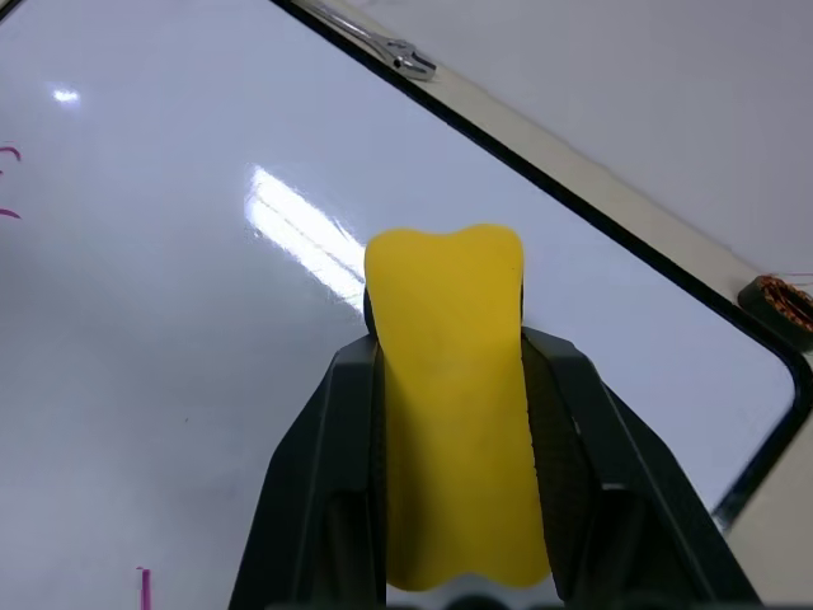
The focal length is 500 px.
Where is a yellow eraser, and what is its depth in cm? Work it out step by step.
Location: (450, 406)
Edges: (445, 234), (468, 573)
Size in the image = sqrt((468 - 445)^2 + (573 - 234)^2) = 340 px
Physical size: about 6.1 cm
Depth = focal length * physical size / size in the image = 500 * 6.1 / 340 = 9.0 cm
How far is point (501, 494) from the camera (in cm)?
8.4
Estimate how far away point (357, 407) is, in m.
0.071
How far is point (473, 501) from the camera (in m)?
0.084
